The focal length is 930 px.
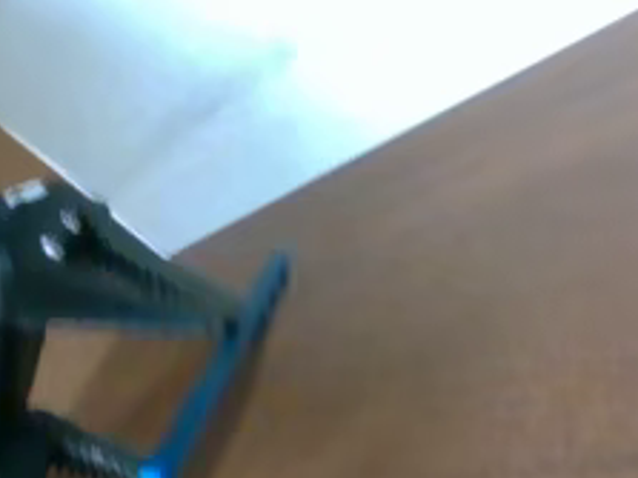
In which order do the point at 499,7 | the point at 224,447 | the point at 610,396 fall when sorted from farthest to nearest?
the point at 499,7 > the point at 224,447 > the point at 610,396

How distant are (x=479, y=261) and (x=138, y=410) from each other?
39.0 cm

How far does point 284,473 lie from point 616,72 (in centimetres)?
32.0

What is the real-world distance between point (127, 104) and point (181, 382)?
0.32 meters

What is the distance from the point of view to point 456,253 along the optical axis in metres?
0.62

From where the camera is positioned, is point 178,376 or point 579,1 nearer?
point 579,1

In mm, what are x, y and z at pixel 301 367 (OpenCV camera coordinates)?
(-14, 91, 664)

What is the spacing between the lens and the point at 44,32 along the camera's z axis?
0.93 m

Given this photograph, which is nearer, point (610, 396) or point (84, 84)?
point (610, 396)

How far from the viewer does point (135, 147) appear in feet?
3.33

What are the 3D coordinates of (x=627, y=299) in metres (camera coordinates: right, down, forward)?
(0.139, 0.029, 0.471)

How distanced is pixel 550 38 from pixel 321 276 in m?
0.23

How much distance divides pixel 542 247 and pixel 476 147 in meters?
0.17

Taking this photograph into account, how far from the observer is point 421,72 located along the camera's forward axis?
78.5 cm

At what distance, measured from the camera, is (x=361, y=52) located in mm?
792

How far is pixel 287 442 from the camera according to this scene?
604 mm

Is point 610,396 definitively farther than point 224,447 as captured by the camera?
No

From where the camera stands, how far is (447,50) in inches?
29.87

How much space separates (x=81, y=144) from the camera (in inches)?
41.37

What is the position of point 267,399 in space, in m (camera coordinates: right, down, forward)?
(-0.038, 0.115, 0.668)

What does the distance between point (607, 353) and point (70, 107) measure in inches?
28.05

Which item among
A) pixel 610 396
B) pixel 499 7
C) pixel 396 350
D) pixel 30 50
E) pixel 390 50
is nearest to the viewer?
pixel 610 396

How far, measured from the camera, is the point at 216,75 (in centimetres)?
87.8
